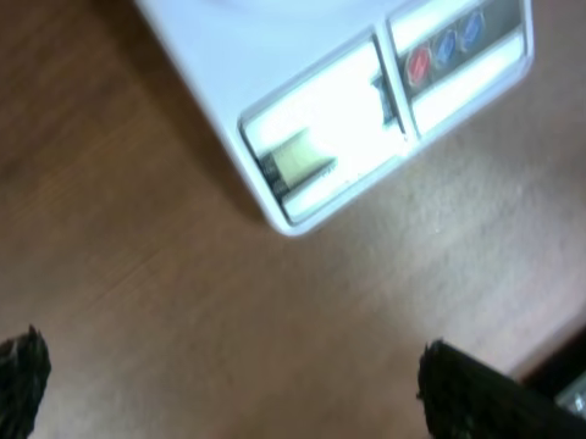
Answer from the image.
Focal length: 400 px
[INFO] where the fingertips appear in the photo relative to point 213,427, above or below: above
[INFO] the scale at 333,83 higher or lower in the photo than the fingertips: higher
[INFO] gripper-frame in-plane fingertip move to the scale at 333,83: 3.8 cm to the right; 5.2 cm up
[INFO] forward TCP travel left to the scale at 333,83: 9.7 cm
